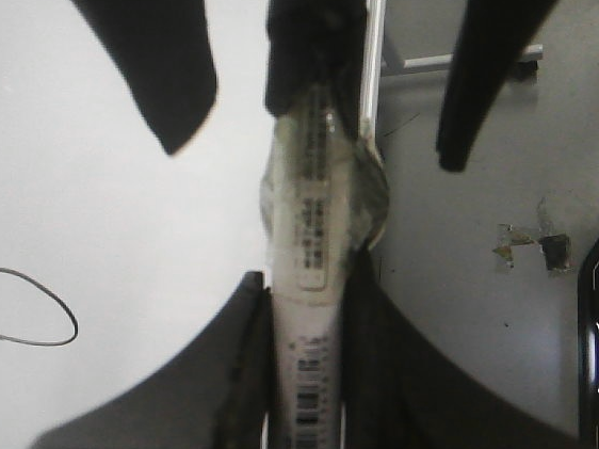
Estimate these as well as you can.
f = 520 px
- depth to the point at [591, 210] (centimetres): 102.8
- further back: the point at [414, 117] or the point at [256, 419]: point at [414, 117]
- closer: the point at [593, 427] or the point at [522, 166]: point at [593, 427]
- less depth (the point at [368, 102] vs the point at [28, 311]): point at [28, 311]
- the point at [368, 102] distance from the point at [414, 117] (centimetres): 80.8
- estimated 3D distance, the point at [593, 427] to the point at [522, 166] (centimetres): 51.6
